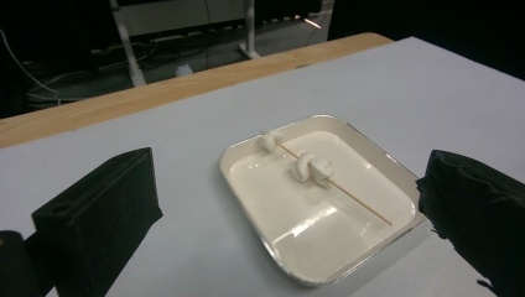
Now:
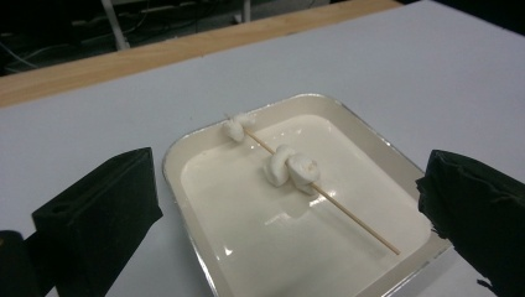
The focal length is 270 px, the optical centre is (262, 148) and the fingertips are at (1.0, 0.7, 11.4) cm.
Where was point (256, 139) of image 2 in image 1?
[285, 148]
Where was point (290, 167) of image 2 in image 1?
[312, 167]
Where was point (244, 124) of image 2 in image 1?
[275, 137]
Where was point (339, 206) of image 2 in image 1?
[348, 193]
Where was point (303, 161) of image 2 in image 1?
[322, 162]
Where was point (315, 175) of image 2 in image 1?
[330, 171]
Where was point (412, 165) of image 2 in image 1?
[404, 168]
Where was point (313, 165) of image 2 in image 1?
[329, 164]
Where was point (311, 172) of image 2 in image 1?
[327, 170]
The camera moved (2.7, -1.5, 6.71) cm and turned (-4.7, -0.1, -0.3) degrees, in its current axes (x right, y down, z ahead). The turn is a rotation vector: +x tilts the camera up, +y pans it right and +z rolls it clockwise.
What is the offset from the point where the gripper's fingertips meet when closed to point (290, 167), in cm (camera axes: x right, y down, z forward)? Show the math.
Same point in image 1: (312, 167)
Lens distortion: small
Corrected for the turn = (312, 167) rotated by (4.7, 0.1, 0.3) degrees = (312, 145)
Disparity in x = 312 − 290 = 22 px
Pixels from centre = 312 − 262 = 50 px
Depth = (focal length × move right − pixels from centre × move ahead) / disparity = (270 × 2.7 − 50 × 6.71) / 22 = (729 − 335.5) / 22 = 393.5 / 22 = 17.9 cm
Right of the camera = (x − centre x) × depth / focal length = (290 − 262) × 17.9 / 270 = 1.9 cm
Down from the camera = (y − centre y) × depth / focal length = (167 − 148) × 17.9 / 270 = 1.3 cm
From the fingertips = (right, down, depth) − fingertips = (1.9, 1.3, 17.9) − (1.0, 0.7, 11.4) = (0.9, 0.6, 6.5) cm
Between the fingers? no
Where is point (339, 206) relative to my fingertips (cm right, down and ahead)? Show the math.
Same point in image 1: (348, 193)
Lens distortion: small
Corrected for the turn = (348, 193) rotated by (4.7, 0.1, 0.3) degrees = (347, 171)
Disparity in y = 171 − 206 = -35 px
Pixels from centre = 171 − 148 = 23 px
Depth = (focal length × move down − pixels from centre × move ahead) / disparity = (270 × (-1.5) − 23 × 6.71) / (-35) = (-405 − 154.33) / (-35) = -559.33 / (-35) = 16.0 cm
Right of the camera = (x − centre x) × depth / focal length = (339 − 262) × 16.0 / 270 = 4.6 cm
Down from the camera = (y − centre y) × depth / focal length = (206 − 148) × 16.0 / 270 = 3.4 cm
From the fingertips = (right, down, depth) − fingertips = (4.6, 3.4, 16.0) − (1.0, 0.7, 11.4) = (3.6, 2.7, 4.6) cm
Between the fingers? no
